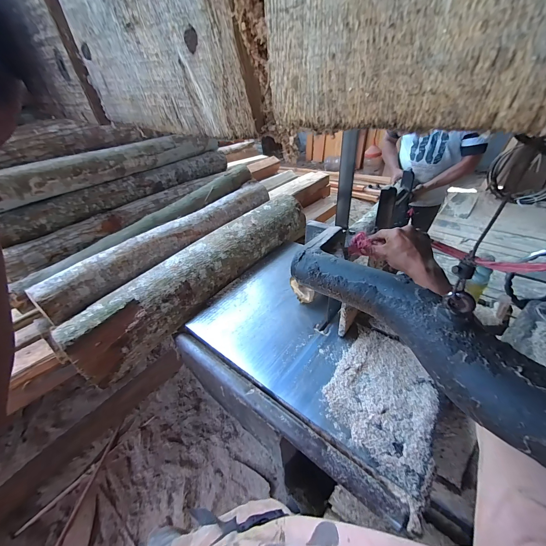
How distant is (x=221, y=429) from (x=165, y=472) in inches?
11.49

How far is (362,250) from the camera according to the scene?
565 mm

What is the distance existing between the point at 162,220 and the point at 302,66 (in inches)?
45.89

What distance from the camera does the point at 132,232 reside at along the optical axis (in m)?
1.078

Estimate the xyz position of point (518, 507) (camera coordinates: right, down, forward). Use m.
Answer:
(0.220, 0.210, 0.231)

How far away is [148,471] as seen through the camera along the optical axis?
1204 mm

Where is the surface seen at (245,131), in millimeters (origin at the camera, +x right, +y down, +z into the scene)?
(-11, -57, 105)

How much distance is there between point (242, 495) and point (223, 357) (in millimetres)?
775

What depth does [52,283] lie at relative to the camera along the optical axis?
0.793 metres

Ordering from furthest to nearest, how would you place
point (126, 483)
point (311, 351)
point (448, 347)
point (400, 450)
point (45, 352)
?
point (126, 483) → point (45, 352) → point (311, 351) → point (400, 450) → point (448, 347)

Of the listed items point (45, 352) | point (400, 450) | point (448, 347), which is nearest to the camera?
point (448, 347)

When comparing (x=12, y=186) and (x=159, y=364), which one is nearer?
(x=12, y=186)

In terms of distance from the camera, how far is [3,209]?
897 millimetres

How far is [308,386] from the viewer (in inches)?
27.05

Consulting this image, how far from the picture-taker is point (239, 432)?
1.277 meters

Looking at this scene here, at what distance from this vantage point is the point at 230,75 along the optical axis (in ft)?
0.305

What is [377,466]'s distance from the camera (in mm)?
540

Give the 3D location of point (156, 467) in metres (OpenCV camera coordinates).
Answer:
(-0.546, 0.912, 1.208)

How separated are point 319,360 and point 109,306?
0.664 m

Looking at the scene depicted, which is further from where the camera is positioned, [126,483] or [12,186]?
[126,483]

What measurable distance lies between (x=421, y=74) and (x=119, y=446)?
5.510ft

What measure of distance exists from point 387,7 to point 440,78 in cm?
2.1

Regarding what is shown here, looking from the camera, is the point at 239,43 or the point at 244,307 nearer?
the point at 239,43
